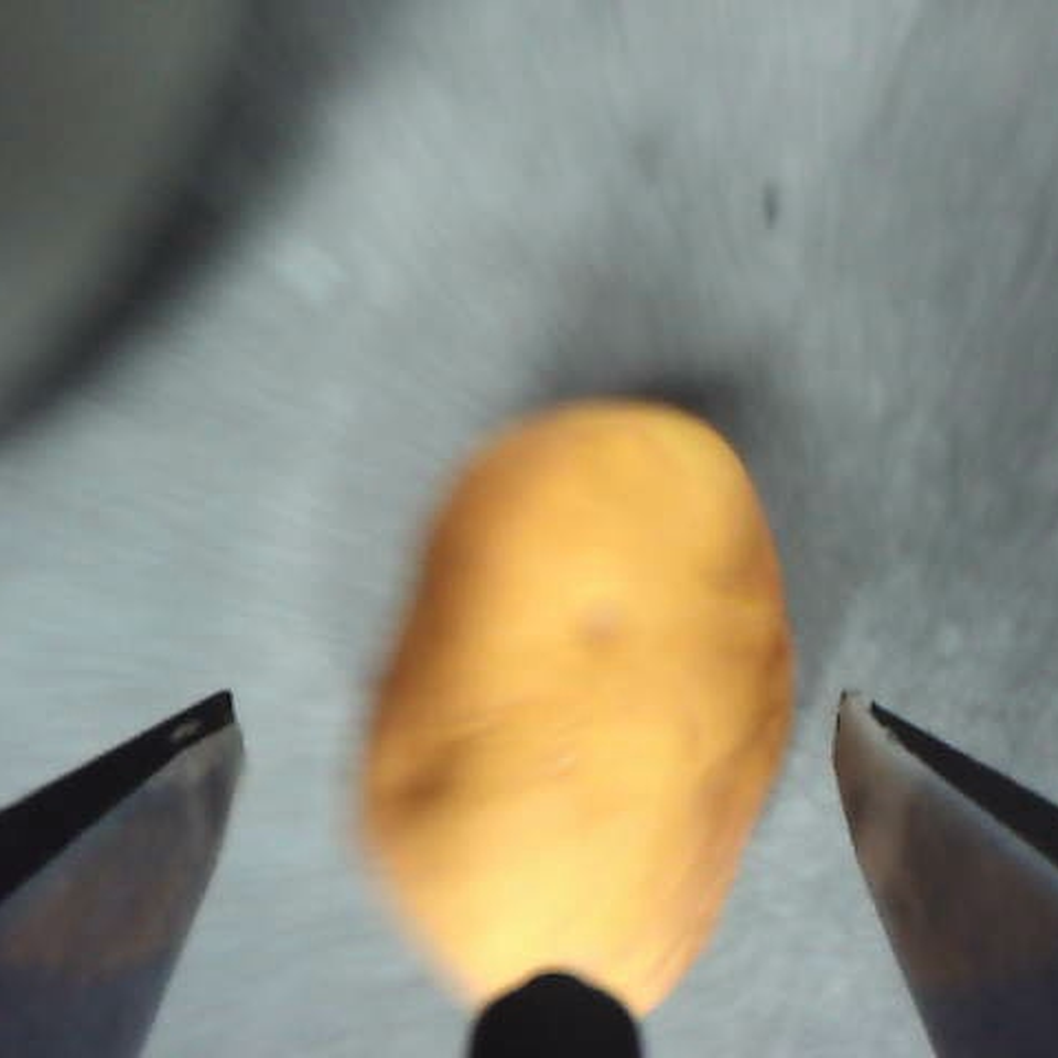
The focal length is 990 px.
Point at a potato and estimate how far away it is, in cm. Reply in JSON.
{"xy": [578, 726], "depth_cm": 13.8}
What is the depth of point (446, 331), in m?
0.193
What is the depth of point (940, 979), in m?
0.106
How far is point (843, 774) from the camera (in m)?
0.130
